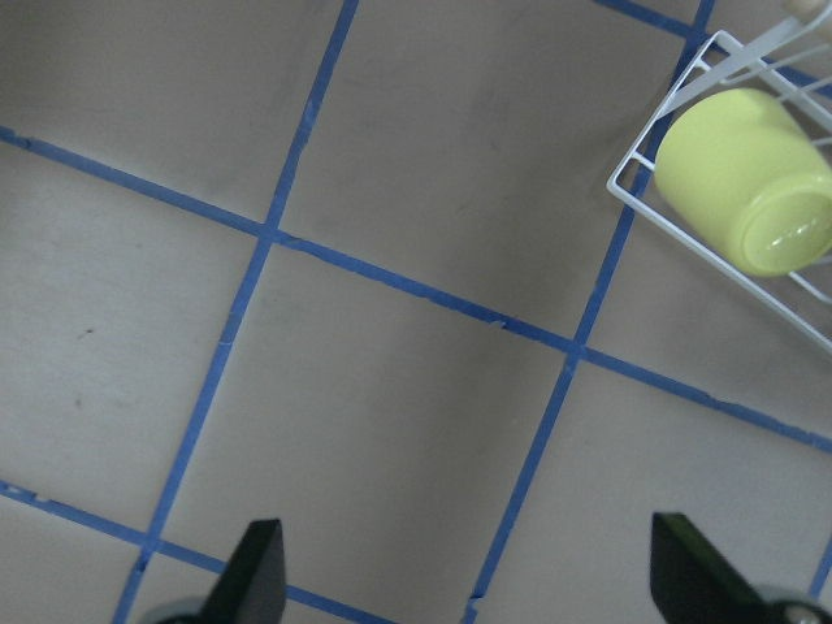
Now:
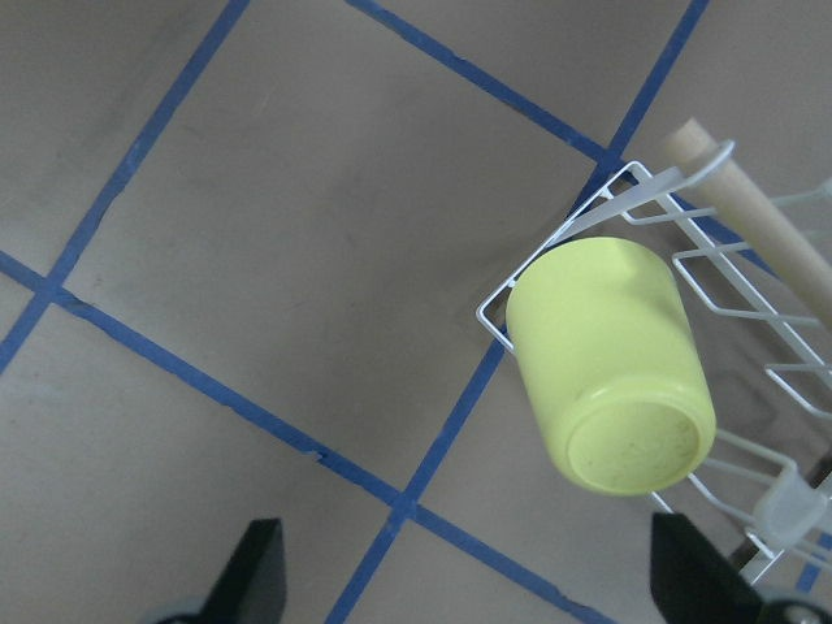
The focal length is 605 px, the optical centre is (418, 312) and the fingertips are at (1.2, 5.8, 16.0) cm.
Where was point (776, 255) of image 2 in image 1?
out of view
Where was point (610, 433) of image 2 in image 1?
[773, 224]
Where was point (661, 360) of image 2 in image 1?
[801, 163]
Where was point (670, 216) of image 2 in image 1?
[754, 72]
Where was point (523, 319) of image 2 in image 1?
[681, 162]
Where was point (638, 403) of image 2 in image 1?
[793, 196]
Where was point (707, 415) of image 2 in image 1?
out of view
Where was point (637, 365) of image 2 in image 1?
[787, 170]
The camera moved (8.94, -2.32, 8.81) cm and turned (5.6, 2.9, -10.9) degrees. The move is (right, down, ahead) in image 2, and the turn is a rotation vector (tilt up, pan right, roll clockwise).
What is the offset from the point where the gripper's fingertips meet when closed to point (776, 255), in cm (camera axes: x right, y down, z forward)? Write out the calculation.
In image 1: out of view, so can't triangulate
Depth by eye ≈ 19.4 cm
Right of the camera = (x - centre x) × depth / focal length = (776 - 418) × 19.4 / 605 = 11.5 cm
Down from the camera = (y - centre y) × depth / focal length = (255 - 312) × 19.4 / 605 = -1.8 cm
Offset = (right, down, depth) - fingertips = (11.5, -1.8, 19.4) - (1.2, 5.8, 16.0) = (10.3, -7.6, 3.4) cm
Between the fingers? no
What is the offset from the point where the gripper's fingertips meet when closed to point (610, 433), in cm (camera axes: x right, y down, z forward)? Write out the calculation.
In image 1: (773, 224)
Lens distortion: small
Corrected for the turn = (773, 224) rotated by (-5.6, -2.9, 10.9) degrees = (736, 348)
Shift in x = 736 - 610 = 126 px
Pixels from centre = 736 - 418 = 318 px
Depth = (focal length × move right - pixels from centre × move ahead) / shift = (605 × 8.94 - 318 × 8.81) / 126 = (5408.7 - 2801.58) / 126 = 2607.12 / 126 = 20.7 cm
Right of the camera = (x - centre x) × depth / focal length = (610 - 418) × 20.7 / 605 = 6.6 cm
Down from the camera = (y - centre y) × depth / focal length = (433 - 312) × 20.7 / 605 = 4.1 cm
Offset = (right, down, depth) - fingertips = (6.6, 4.1, 20.7) - (1.2, 5.8, 16.0) = (5.4, -1.7, 4.7) cm
Between the fingers? no
